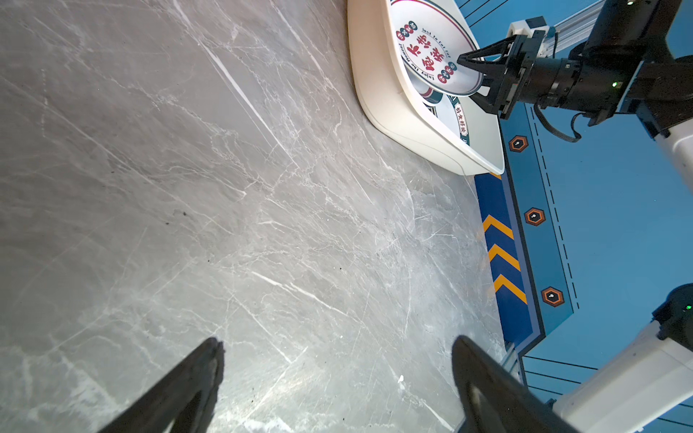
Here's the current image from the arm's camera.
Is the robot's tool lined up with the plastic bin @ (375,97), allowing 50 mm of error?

no

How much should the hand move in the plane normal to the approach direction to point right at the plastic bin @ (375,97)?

right by 56 mm; up by 70 mm

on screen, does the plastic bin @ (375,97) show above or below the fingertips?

above

